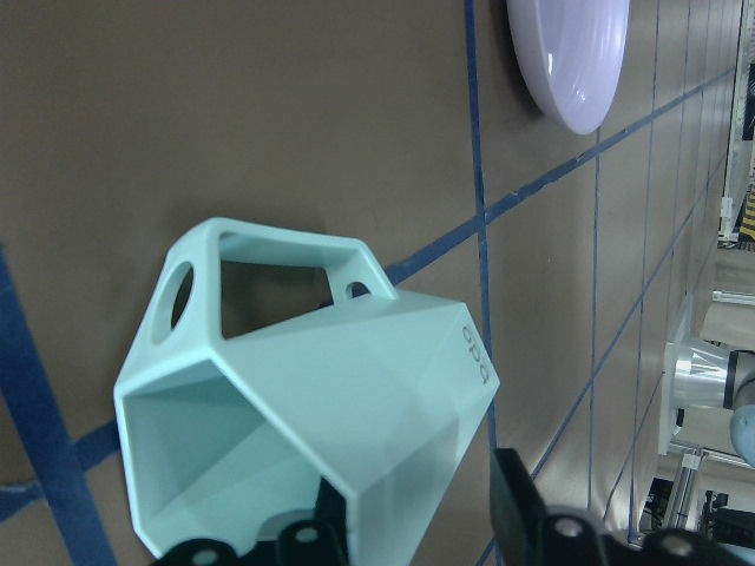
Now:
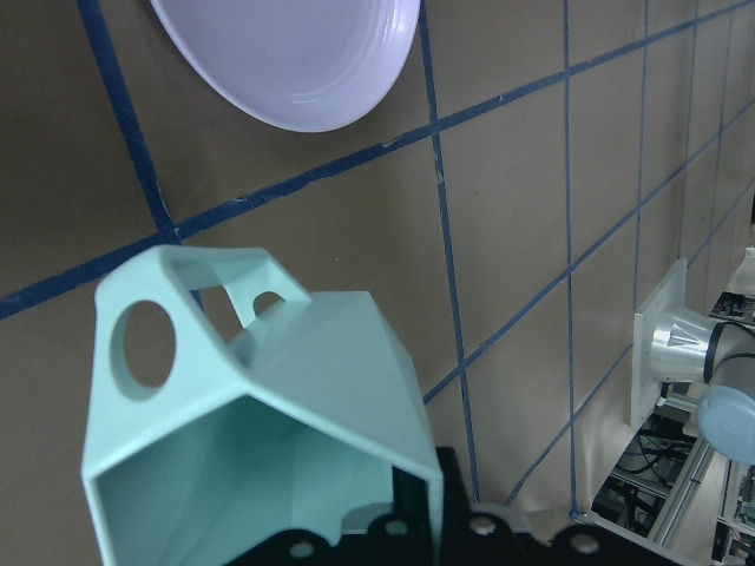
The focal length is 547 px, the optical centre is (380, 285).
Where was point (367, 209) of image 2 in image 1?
[563, 216]
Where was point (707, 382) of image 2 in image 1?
[728, 407]
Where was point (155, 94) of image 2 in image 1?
[488, 88]
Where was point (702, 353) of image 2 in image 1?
[721, 379]
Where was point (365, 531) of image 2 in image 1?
on the gripper
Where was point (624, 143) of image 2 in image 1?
[669, 184]
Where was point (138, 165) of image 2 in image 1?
[474, 150]
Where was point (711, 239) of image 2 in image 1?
[699, 282]
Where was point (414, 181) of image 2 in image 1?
[585, 195]
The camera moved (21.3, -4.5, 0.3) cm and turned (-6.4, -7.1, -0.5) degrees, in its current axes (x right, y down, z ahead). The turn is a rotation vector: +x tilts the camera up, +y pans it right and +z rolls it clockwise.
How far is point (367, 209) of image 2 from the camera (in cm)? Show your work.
Match in image 1: (563, 216)
Lens distortion: small
With the camera's turn undone = (563, 216) rotated by (6.4, 7.1, 0.5) degrees = (648, 149)
Disparity in x = 648 - 367 = 281 px
Pixels from centre = 648 - 380 = 268 px
Depth = (focal length * move right - pixels from centre * move ahead) / disparity = (547 * 21.3 - 268 * 0.3) / 281 = (11651.1 - 80.4) / 281 = 11570.7 / 281 = 41.2 cm
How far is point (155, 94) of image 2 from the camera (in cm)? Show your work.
Match in image 1: (488, 88)
Lens distortion: small
With the camera's turn undone = (488, 88) rotated by (6.4, 7.1, 0.5) degrees = (570, 9)
Disparity in x = 570 - 155 = 415 px
Pixels from centre = 570 - 380 = 190 px
Depth = (focal length * move right - pixels from centre * move ahead) / disparity = (547 * 21.3 - 190 * 0.3) / 415 = (11651.1 - 57) / 415 = 11594.1 / 415 = 27.9 cm
